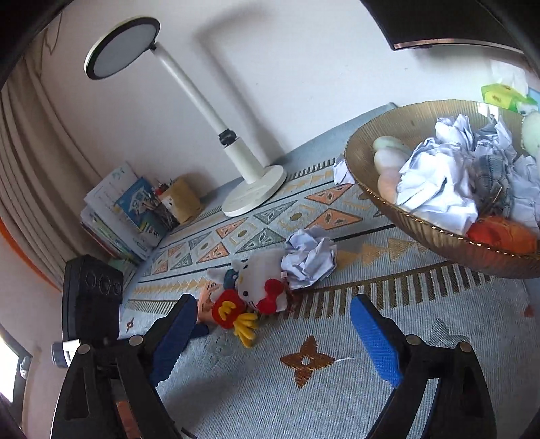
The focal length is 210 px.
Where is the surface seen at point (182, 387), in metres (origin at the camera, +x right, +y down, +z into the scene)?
(-0.099, 0.162, 0.172)

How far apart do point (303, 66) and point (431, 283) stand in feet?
1.37

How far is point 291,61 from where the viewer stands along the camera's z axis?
0.978 feet

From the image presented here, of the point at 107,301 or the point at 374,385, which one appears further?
the point at 107,301

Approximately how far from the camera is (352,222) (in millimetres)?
219

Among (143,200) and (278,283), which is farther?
(143,200)

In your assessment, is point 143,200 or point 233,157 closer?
point 233,157

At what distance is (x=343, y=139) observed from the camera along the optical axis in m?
0.37

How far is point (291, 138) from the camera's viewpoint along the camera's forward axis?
429 mm

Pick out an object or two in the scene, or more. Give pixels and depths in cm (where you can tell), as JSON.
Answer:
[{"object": "crumpled paper ball", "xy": [309, 258], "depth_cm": 16.6}, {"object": "pen holder", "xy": [183, 201], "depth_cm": 53.2}, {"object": "green tissue box", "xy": [503, 93]}, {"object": "golden bowl", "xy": [422, 230], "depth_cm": 8.6}, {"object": "plush", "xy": [257, 284], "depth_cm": 17.7}]

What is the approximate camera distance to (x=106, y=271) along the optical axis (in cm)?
16.6

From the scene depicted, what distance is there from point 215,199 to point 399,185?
0.52 meters

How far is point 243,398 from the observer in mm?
138

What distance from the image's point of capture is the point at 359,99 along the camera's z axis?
32.3 centimetres

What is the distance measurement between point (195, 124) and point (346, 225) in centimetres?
45.2

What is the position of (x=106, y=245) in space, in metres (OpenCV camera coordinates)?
(-0.612, 0.020, 0.595)

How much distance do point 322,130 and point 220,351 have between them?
0.44 meters

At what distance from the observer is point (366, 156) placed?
0.590ft
